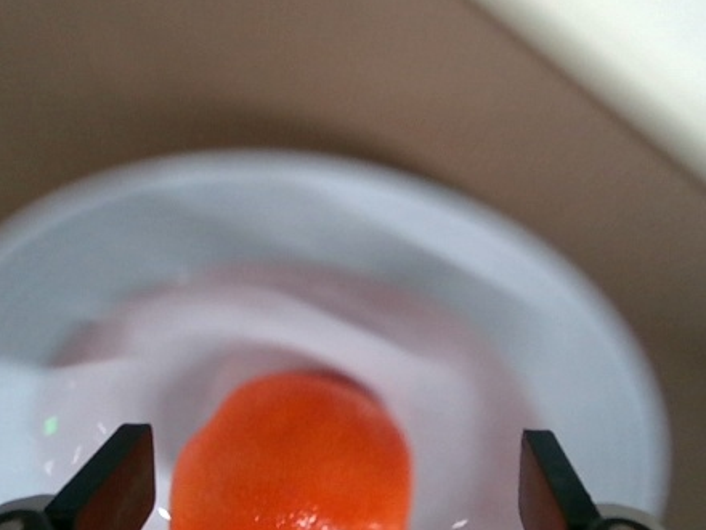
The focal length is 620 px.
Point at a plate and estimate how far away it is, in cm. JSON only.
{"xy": [4, 318], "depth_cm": 18.6}
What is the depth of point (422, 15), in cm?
15.5
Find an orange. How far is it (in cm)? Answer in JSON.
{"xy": [289, 489], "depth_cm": 15.5}
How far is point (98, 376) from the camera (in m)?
0.194
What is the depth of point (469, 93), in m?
0.163
